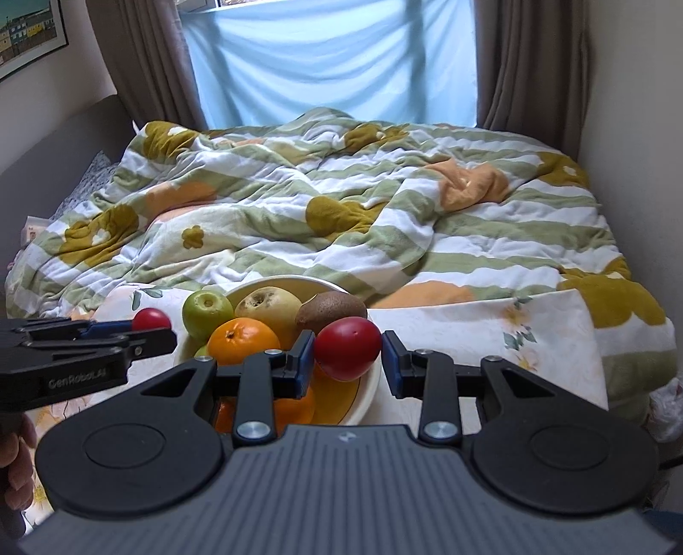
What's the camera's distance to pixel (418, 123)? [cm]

The camera is 125.8 centimetres from pixel (418, 123).

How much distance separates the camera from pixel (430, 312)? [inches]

12.7 inches, roughly.

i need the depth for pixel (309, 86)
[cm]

About 122.8 centimetres from the camera.

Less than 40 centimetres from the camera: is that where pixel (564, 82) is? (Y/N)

N

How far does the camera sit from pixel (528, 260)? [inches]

21.1 inches or so.

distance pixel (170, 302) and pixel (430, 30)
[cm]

The distance is about 127.1 centimetres.

